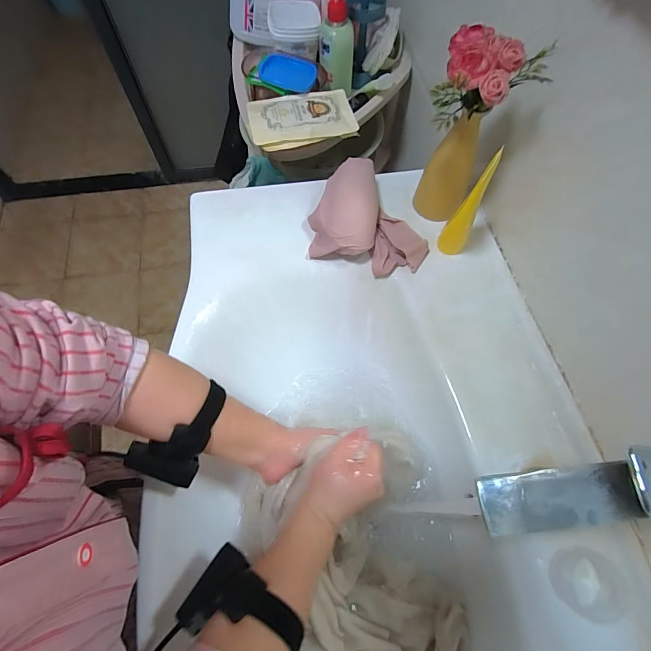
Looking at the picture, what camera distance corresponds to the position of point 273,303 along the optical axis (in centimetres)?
52.5

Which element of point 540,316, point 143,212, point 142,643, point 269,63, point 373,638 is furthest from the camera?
point 143,212

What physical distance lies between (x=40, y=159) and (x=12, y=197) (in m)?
0.228

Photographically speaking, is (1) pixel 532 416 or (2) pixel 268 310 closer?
(1) pixel 532 416

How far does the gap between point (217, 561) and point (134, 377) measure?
0.196m

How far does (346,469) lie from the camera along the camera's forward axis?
0.371 m

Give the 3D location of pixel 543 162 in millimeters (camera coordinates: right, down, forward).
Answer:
(265, -199, 436)

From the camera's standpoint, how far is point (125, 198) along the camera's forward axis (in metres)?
1.661

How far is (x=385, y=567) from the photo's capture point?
44.4 centimetres

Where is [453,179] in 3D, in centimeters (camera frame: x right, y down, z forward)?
(19.1, -21.9, 53.5)

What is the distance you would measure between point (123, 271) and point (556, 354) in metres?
1.434

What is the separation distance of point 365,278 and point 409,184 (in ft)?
0.581

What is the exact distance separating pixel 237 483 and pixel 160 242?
4.372 feet

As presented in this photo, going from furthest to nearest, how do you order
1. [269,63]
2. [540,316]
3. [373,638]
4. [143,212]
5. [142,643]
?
1. [143,212]
2. [269,63]
3. [540,316]
4. [373,638]
5. [142,643]

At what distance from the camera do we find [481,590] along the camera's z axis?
40.7cm

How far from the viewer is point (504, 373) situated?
476mm

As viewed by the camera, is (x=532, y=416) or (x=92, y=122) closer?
(x=532, y=416)

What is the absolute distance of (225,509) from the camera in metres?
0.440

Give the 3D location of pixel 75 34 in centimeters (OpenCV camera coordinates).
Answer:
(-131.2, -152.8, 187.3)

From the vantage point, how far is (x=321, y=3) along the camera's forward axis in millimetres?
683

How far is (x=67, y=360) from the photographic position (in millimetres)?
253

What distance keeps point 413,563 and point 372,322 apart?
31.6cm

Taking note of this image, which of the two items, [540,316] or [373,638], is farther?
[540,316]
